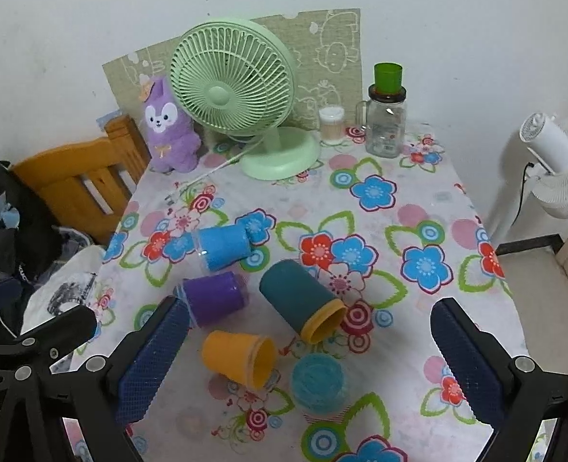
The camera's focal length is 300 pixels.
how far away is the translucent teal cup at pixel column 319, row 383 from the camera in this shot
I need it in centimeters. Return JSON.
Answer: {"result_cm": 27.3}
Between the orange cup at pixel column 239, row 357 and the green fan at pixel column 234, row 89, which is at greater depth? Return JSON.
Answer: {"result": "green fan"}
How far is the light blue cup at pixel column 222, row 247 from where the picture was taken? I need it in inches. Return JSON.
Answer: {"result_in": 16.8}
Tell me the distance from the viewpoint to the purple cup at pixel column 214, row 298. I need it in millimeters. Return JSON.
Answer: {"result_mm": 371}
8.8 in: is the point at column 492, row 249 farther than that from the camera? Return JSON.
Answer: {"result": true}
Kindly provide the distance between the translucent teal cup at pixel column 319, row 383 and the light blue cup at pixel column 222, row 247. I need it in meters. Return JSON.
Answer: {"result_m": 0.238}
